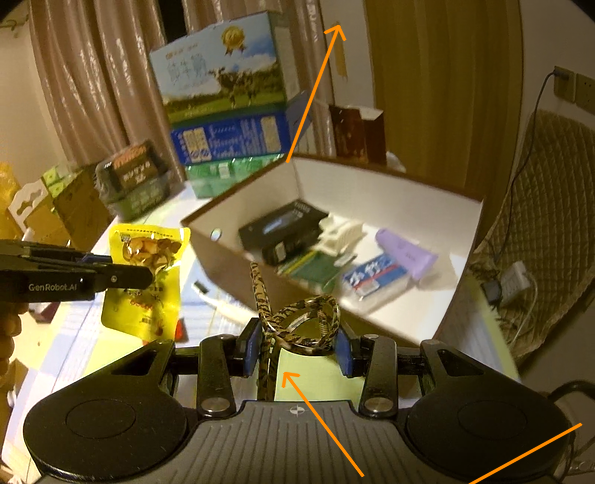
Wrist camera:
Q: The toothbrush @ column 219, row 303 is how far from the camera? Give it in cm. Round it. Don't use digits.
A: Thirty-nine centimetres
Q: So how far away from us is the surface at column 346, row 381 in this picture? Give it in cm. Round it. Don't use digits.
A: Twenty-nine centimetres
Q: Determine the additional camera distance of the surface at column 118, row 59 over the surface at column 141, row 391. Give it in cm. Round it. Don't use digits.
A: Ninety-five centimetres
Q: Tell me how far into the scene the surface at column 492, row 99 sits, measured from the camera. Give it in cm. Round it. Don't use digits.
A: Forty-six centimetres
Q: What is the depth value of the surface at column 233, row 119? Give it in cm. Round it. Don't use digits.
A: Fifty-one centimetres
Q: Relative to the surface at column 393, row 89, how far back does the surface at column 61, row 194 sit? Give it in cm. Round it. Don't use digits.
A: Thirty-six centimetres
